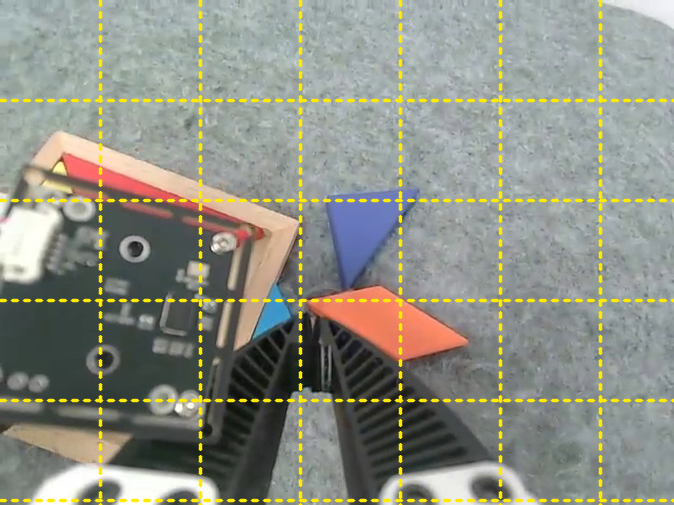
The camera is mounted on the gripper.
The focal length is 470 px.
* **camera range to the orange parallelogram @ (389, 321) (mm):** 217
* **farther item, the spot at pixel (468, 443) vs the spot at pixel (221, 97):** spot at pixel (221, 97)
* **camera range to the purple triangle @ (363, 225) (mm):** 236
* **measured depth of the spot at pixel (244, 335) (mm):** 203
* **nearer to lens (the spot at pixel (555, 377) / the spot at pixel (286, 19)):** spot at pixel (555, 377)
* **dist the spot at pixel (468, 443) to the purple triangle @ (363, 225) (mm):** 158
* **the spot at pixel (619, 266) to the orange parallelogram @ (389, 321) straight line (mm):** 139
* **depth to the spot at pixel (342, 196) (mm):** 242
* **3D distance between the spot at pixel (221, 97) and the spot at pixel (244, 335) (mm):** 140
